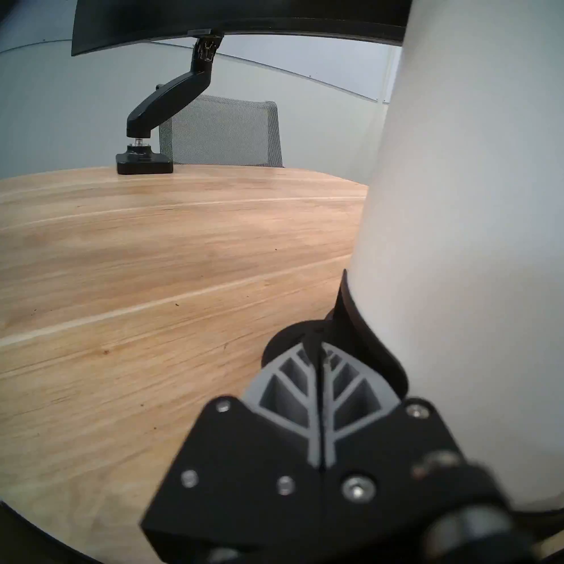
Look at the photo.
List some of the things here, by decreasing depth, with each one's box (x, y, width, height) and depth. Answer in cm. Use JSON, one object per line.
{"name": "gray mesh chair", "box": [159, 94, 124, 73], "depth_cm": 91.9}
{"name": "black monitor arm", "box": [116, 30, 107, 144], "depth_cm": 48.3}
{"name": "black monitor", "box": [72, 0, 339, 55], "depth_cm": 26.9}

